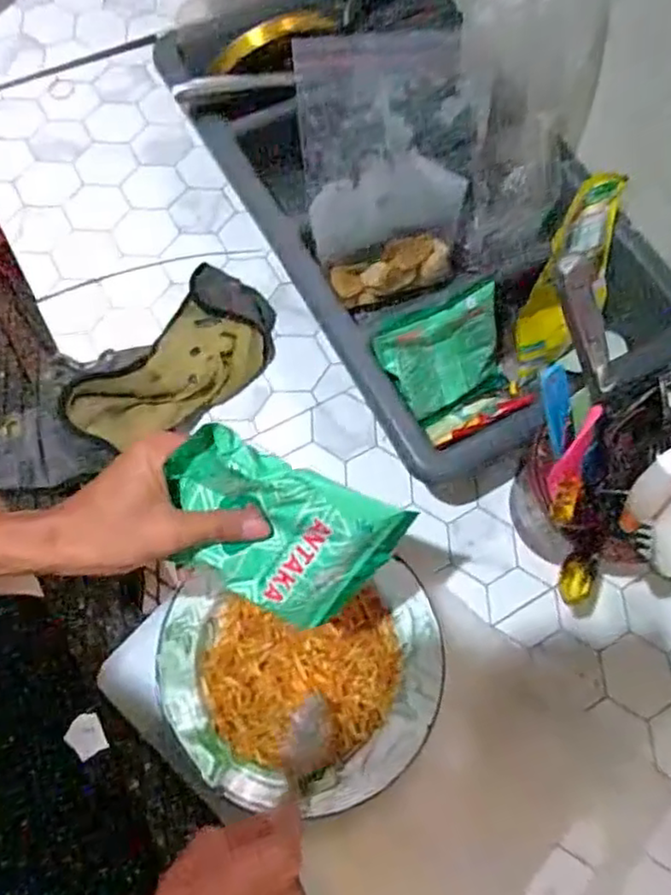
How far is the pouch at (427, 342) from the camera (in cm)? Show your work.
Edges: (373, 353), (494, 289)
Physical size ≈ 11.9 cm
Size in pixels = √((494 - 373)² + (353 - 289)²) = 137 px
Focal length ≈ 670 px
Distance = focal length · physical size / size in pixels = 670 · 11.9 / 137 = 58.2 cm
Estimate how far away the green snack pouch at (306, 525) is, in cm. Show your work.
Edges: (166, 460), (387, 561)
Physical size ≈ 14.4 cm
Size in pixels = √((387 - 166)² + (561 - 460)²) = 243 px
Distance = focal length · physical size / size in pixels = 670 · 14.4 / 243 = 39.7 cm
